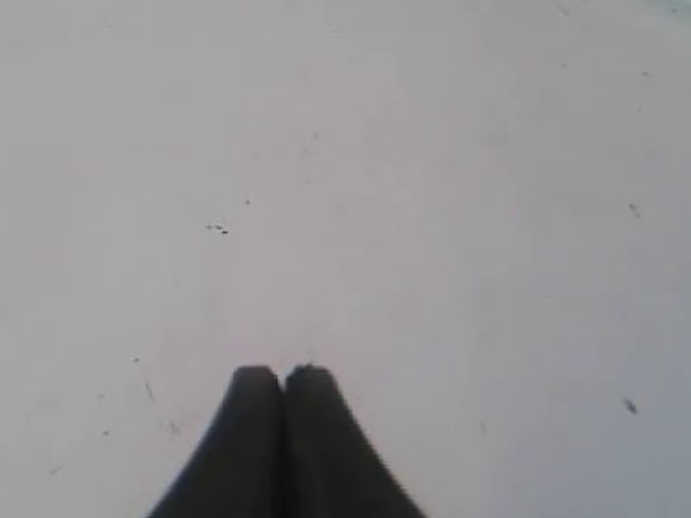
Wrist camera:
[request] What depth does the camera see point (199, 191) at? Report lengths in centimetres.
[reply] The depth is 34.2 centimetres.
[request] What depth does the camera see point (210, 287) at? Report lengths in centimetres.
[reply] The depth is 30.8 centimetres.
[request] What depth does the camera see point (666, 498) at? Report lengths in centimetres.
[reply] The depth is 25.0 centimetres.
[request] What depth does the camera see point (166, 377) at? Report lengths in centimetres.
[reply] The depth is 28.5 centimetres.
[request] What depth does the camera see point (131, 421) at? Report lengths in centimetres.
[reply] The depth is 27.5 centimetres.
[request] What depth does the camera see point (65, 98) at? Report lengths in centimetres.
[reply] The depth is 39.2 centimetres.
